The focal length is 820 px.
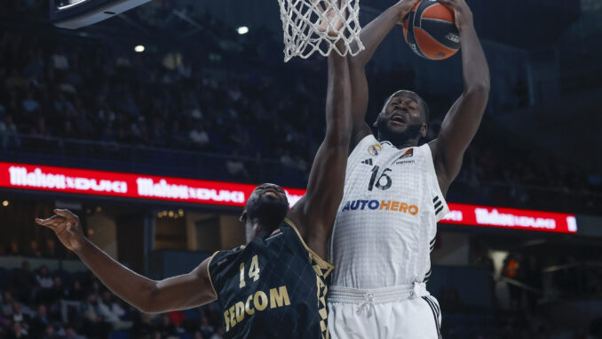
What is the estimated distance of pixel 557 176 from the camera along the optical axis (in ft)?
58.6

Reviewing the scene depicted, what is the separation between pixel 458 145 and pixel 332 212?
611 millimetres

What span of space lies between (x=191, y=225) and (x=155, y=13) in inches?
167

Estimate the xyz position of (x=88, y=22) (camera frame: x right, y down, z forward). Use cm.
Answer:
(-109, -75, 420)

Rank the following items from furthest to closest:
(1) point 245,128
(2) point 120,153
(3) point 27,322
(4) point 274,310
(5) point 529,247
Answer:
(5) point 529,247
(1) point 245,128
(2) point 120,153
(3) point 27,322
(4) point 274,310

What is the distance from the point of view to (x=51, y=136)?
12.0 metres

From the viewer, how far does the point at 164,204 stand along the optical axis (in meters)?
12.0

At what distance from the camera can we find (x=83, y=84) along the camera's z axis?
13.7 m

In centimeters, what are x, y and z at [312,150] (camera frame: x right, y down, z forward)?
(22, -35, 1535)

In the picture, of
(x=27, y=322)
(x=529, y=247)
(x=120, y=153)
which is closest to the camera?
(x=27, y=322)

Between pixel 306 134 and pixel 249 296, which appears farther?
pixel 306 134

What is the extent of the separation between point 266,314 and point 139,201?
29.4 feet

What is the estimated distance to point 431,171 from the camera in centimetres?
340

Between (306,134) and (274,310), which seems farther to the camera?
(306,134)

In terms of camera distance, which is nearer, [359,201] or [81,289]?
[359,201]

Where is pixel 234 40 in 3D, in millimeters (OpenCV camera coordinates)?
(-1378, -2682, 17094)

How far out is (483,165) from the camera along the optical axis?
1753 centimetres

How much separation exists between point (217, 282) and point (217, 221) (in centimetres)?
1230

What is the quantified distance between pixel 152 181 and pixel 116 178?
52 centimetres

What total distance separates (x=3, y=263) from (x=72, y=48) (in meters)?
4.33

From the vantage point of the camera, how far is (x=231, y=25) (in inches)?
703

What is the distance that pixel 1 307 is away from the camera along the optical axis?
10.3 meters

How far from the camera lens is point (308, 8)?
11.2ft
